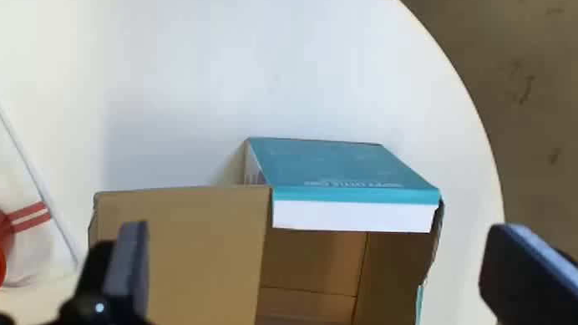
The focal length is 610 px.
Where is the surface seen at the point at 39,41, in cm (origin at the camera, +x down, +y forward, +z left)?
(-12.8, 61.6, 26.1)

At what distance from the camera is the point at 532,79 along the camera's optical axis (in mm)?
1551

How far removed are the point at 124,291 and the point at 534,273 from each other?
0.297 ft

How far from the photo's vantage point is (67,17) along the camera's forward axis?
2.015 ft

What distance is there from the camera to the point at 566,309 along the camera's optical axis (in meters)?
0.136

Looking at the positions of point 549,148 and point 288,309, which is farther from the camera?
point 549,148

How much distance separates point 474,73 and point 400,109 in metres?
0.898

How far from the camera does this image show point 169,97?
0.655 m

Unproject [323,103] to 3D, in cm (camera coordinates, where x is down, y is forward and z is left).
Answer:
(-6.4, 68.0, -3.6)

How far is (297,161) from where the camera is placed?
596 millimetres

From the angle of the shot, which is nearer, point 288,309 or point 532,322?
point 532,322

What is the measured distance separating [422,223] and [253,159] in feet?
0.567

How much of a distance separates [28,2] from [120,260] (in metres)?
0.556

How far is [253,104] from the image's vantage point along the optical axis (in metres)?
0.671

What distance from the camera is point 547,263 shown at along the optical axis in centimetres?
14.5

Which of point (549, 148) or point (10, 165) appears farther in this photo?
point (549, 148)

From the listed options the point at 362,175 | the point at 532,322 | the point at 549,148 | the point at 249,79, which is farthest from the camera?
the point at 549,148

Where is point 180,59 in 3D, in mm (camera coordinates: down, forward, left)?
(-109, 645, 115)

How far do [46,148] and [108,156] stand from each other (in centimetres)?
6.9

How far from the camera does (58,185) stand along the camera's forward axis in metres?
0.660

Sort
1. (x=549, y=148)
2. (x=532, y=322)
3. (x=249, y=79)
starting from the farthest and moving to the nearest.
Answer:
(x=549, y=148) → (x=249, y=79) → (x=532, y=322)

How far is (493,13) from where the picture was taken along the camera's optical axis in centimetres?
149.1

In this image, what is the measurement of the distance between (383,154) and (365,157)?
0.097 feet
